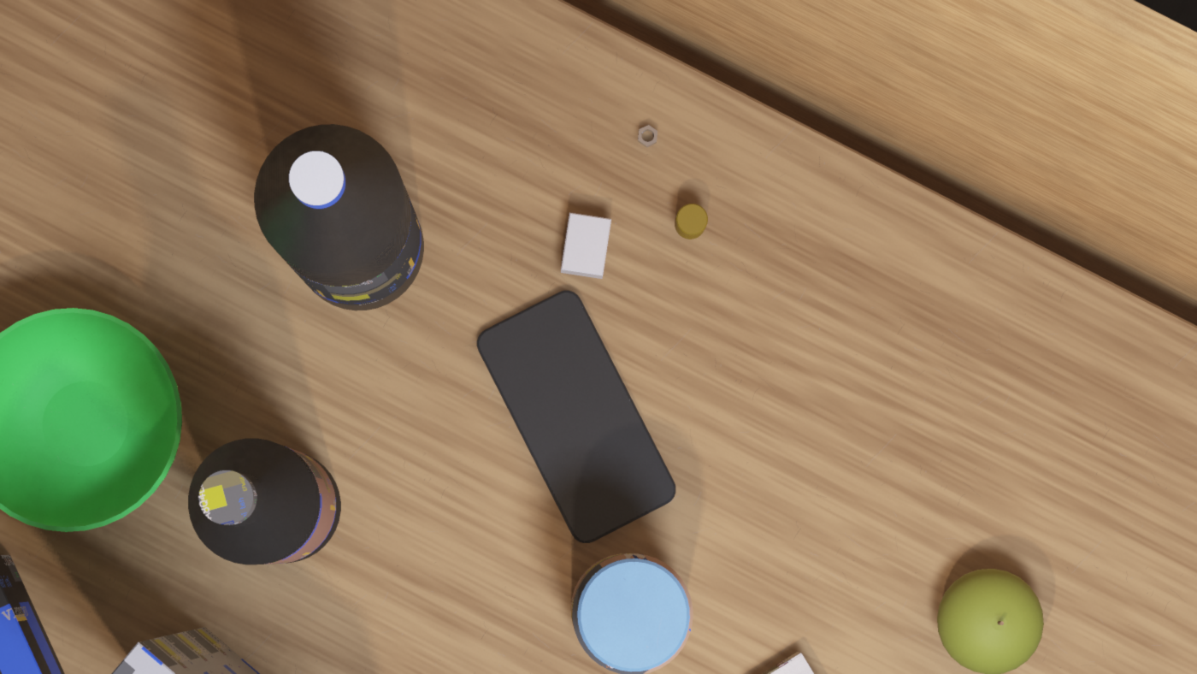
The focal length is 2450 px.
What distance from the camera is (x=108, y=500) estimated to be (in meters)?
1.63

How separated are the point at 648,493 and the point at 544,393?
0.320 ft

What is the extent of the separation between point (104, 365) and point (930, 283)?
0.56m

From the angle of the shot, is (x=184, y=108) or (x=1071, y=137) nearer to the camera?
(x=1071, y=137)

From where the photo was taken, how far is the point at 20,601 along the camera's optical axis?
5.297 ft

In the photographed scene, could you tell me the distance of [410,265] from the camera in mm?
1605

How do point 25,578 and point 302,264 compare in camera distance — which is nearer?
point 302,264

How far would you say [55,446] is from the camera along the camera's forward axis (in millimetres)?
1653

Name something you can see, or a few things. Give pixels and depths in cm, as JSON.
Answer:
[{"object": "nut", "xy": [651, 130], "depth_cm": 167.7}]

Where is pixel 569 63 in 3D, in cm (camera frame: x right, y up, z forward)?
(-2.0, 18.8, 168.6)

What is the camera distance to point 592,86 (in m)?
1.69

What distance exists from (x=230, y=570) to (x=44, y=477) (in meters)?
0.14

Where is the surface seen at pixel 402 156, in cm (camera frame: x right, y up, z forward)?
(-13.4, 12.4, 167.8)

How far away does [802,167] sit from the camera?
66.26 inches

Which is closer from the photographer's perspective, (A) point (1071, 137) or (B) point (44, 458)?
(A) point (1071, 137)

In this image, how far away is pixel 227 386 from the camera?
1.66 meters

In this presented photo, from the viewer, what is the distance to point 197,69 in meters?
1.68

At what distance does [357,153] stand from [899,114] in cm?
39.6
